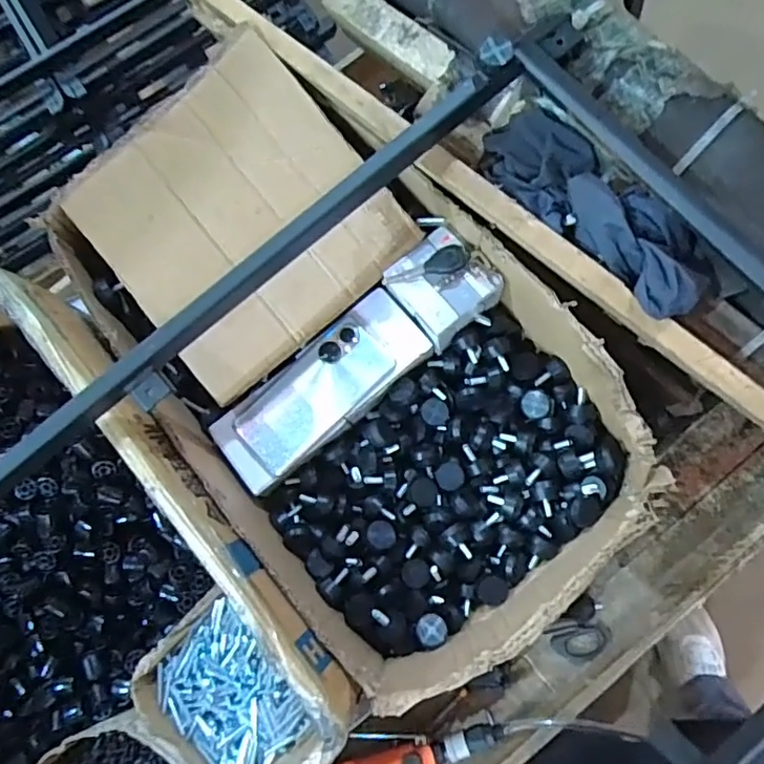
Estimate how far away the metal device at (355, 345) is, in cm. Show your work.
Endpoints: (231, 467), (476, 256)
Actual span ≈ 31.5 cm
Apparent span = √((476 − 231)² + (467 − 256)²) = 323 px
Focal length ≈ 600 px
Depth = focal length × actual span / apparent span = 600 × 31.5 / 323 = 58.5 cm
